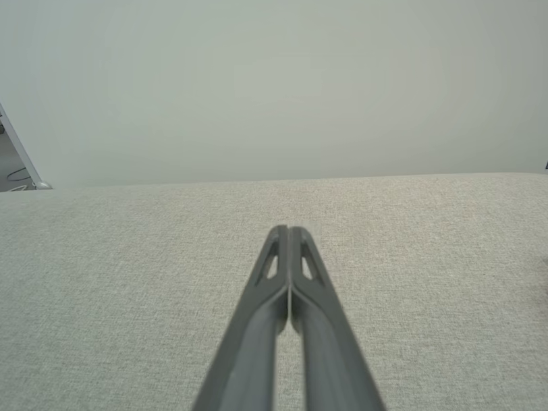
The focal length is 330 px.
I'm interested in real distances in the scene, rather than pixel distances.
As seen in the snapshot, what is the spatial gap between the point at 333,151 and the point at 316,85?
0.13 m

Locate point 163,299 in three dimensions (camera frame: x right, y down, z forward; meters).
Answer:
(-0.094, 0.080, 0.282)

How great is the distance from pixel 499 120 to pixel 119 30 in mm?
699

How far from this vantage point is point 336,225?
0.35 meters

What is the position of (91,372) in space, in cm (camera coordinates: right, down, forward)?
(-12.9, 11.8, 23.3)

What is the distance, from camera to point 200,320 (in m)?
0.26

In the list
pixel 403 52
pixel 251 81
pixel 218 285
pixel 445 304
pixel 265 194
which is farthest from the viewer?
pixel 251 81

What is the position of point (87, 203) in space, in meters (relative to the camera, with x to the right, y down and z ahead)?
(-0.259, -0.003, 0.459)

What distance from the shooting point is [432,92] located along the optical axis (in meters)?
0.56

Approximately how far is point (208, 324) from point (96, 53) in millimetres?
620

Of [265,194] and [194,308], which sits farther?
[265,194]

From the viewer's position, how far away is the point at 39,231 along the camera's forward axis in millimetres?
401

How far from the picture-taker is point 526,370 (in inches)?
8.04

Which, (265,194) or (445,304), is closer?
(445,304)

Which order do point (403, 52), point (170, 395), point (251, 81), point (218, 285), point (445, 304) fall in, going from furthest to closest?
1. point (251, 81)
2. point (403, 52)
3. point (218, 285)
4. point (445, 304)
5. point (170, 395)

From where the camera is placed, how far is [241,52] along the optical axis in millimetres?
584

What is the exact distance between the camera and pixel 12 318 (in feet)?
0.93

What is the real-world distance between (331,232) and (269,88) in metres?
0.37

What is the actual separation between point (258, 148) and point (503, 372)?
55.6 centimetres

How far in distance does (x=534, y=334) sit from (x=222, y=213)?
0.31 meters

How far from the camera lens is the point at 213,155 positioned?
2.341ft

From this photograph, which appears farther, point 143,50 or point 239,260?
point 143,50

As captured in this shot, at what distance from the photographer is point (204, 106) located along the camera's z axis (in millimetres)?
655
